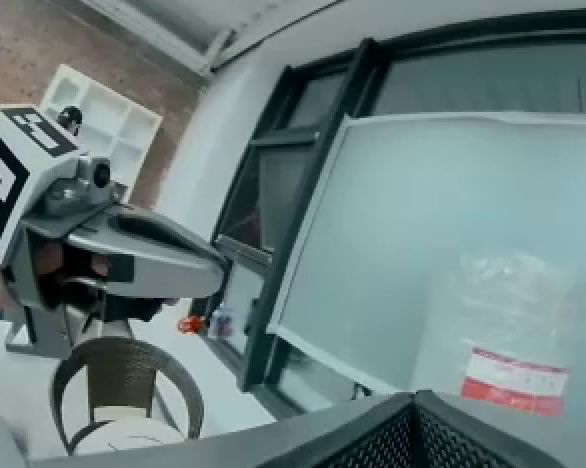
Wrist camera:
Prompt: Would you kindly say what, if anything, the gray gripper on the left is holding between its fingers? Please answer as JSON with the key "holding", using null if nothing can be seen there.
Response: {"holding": null}

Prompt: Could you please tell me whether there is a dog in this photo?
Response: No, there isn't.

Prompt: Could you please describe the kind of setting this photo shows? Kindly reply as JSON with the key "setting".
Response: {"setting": "indoor room with dark-framed windows"}

Prompt: how far away is the spot located at (515, 321) from the camera in this shot
Response: about 0.31 meters

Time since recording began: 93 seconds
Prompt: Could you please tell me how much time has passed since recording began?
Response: It has been 93 seconds since recording began.

